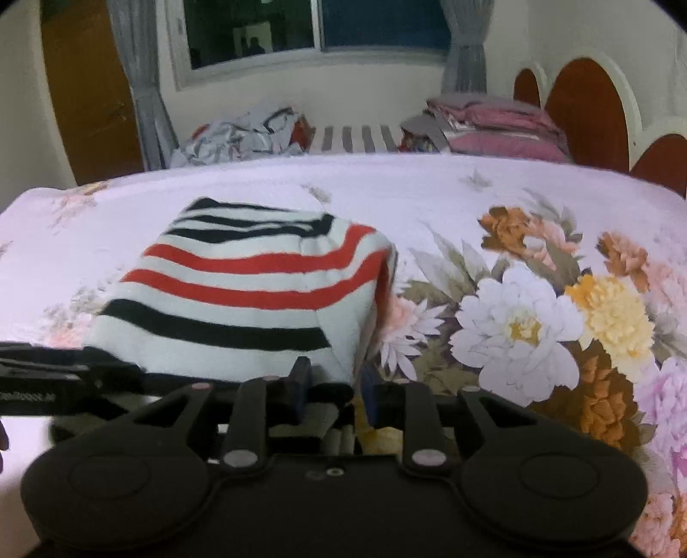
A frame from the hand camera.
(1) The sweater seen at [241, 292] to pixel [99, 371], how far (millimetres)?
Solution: 114 mm
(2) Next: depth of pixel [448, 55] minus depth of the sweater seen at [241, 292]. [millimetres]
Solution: 1092 mm
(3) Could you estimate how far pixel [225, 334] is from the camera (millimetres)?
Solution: 183 mm
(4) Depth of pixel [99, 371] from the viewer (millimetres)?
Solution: 142 mm
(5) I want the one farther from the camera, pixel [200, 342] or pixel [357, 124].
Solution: pixel [357, 124]
